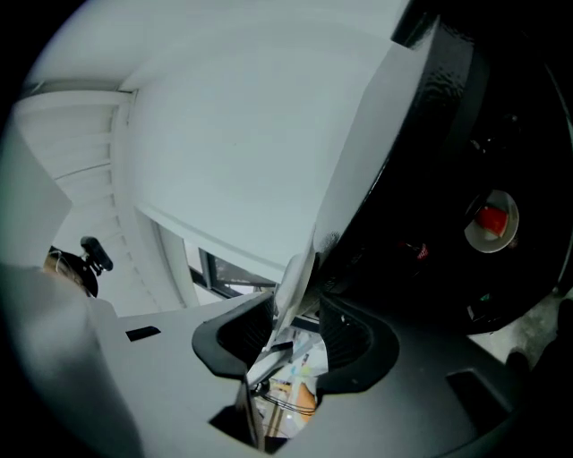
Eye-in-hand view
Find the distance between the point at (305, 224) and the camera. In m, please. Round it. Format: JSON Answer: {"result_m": 0.51}
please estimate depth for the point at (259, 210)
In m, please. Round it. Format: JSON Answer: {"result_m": 0.53}
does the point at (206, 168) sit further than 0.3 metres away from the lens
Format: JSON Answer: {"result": true}
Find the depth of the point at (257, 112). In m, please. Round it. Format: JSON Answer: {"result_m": 0.37}
